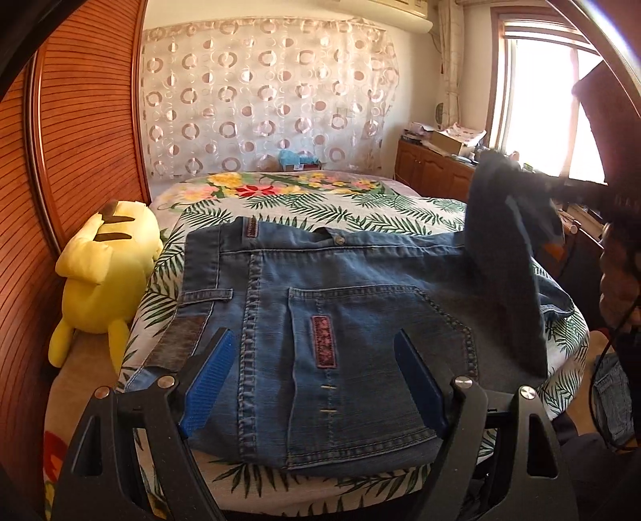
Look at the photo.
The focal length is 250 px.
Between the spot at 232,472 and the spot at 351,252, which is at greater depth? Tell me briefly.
That would be the spot at 351,252.

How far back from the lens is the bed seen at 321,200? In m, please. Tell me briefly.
0.451 m, roughly.

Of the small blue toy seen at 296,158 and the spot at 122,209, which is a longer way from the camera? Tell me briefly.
The small blue toy seen at 296,158.

